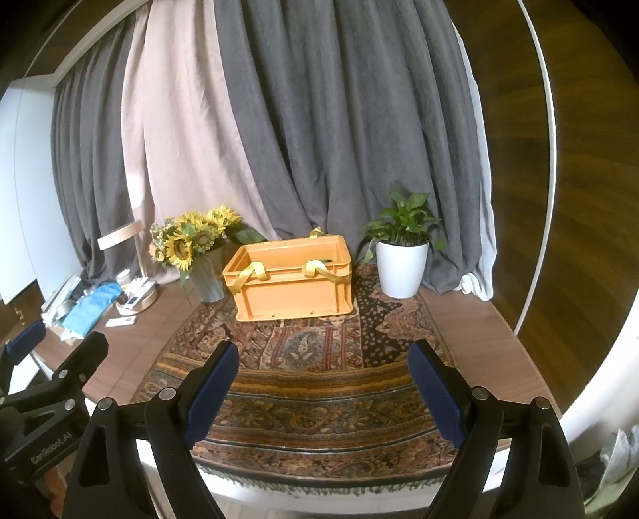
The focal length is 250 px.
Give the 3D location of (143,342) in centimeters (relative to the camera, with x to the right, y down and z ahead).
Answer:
(-49.3, 18.7, 52.6)

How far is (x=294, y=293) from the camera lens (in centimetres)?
56.8

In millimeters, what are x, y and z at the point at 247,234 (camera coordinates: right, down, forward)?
(-226, -119, 703)

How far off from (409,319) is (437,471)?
366mm

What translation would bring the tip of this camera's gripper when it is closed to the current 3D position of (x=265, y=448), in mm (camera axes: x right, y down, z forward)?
(-90, 229, 170)

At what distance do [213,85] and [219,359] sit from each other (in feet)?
2.772

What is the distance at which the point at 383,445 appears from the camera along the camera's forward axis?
29.0 centimetres

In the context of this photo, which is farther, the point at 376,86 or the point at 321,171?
the point at 321,171

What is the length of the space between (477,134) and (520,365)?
22.25 inches

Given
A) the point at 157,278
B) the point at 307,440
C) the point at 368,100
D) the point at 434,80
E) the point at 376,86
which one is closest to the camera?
the point at 307,440

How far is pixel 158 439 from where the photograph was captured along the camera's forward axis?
0.046m

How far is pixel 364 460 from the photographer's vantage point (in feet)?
0.897

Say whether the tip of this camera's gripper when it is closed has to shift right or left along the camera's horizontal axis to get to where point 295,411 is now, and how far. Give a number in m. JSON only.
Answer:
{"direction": "left", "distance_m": 0.048}

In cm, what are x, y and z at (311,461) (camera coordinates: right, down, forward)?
(-1.7, 26.8, 27.9)

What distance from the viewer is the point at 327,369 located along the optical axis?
0.446m

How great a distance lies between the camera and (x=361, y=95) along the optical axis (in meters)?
0.567

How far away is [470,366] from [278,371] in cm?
38.1

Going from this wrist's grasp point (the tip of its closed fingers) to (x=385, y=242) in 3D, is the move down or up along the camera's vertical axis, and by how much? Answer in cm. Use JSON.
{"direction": "up", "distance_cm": 11.6}

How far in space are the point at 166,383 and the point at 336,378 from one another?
0.361 meters

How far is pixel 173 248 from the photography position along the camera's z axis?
544mm

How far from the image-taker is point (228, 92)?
57.9 cm

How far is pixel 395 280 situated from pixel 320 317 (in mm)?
212

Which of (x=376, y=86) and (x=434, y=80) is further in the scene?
(x=376, y=86)

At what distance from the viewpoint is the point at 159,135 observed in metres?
0.575

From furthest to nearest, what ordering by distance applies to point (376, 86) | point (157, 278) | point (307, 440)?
point (157, 278) → point (376, 86) → point (307, 440)

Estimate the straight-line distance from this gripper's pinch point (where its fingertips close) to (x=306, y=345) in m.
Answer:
0.401

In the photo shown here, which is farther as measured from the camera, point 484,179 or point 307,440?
point 484,179
